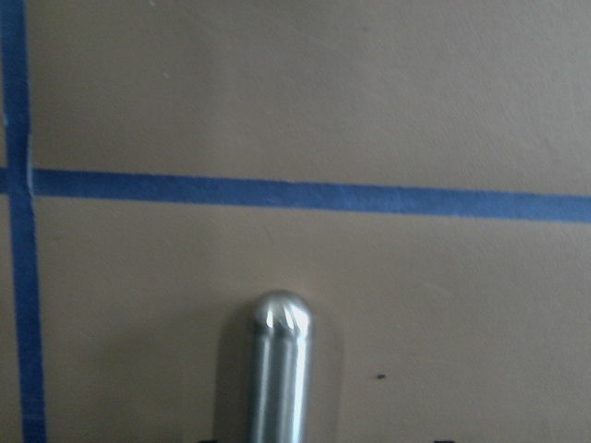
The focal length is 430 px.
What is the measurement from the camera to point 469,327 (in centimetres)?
16.2

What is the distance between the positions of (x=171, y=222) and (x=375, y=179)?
0.08 m

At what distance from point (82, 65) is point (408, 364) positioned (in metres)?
0.16

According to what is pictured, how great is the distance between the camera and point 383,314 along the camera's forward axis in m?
0.16

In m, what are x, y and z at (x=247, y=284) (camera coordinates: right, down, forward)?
(-0.018, 0.023, 0.160)

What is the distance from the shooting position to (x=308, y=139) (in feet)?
0.50

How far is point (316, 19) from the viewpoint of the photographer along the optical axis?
0.15m

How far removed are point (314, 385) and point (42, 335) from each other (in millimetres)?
106

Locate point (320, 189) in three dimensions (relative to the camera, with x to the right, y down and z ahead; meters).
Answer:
(0.009, -0.012, 0.155)

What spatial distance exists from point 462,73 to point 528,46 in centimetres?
2.4

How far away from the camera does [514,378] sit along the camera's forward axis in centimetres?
16.4

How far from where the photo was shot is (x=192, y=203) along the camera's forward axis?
0.16m

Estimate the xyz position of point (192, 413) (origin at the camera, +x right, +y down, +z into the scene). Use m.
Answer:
(-0.040, 0.074, 0.168)

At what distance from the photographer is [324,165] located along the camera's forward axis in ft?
0.51

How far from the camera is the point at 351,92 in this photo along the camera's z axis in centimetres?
15.0

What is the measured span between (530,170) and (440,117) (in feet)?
0.12

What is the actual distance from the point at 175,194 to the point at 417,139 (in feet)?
0.29

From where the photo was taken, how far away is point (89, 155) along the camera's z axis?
0.15m
